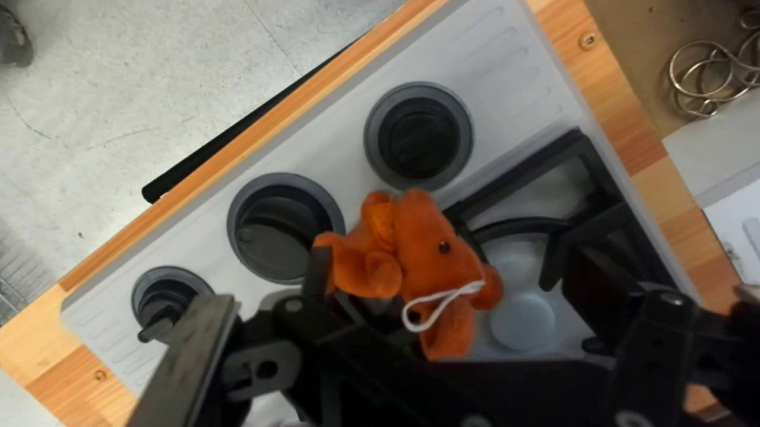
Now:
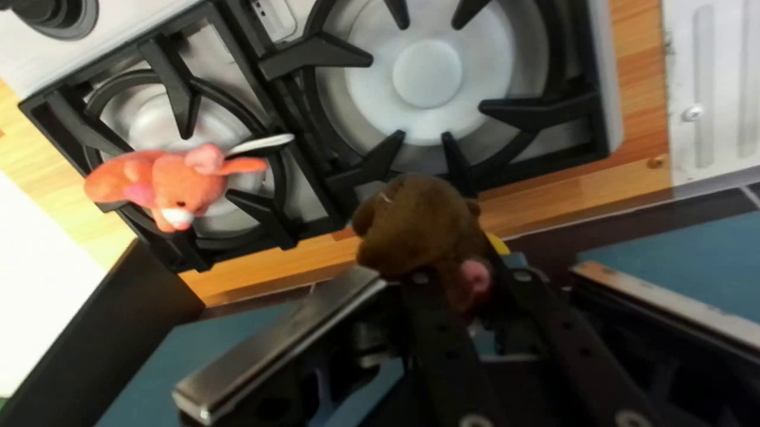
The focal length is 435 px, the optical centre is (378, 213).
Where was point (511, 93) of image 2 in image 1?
hidden
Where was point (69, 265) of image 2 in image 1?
out of view
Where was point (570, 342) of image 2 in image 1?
on the gripper
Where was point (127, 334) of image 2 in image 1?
out of view
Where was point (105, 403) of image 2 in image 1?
out of view
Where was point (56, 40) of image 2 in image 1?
hidden
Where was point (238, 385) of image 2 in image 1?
on the gripper
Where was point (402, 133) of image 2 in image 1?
hidden
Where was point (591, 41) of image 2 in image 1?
[666, 272]
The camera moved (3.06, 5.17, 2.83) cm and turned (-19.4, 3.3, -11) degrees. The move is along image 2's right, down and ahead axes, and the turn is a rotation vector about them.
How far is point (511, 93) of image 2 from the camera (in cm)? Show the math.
In image 1: hidden, so can't triangulate
Estimated depth ≈ 19.4 cm
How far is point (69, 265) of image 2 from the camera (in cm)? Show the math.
In image 1: out of view, so can't triangulate
Estimated depth ≈ 34.5 cm
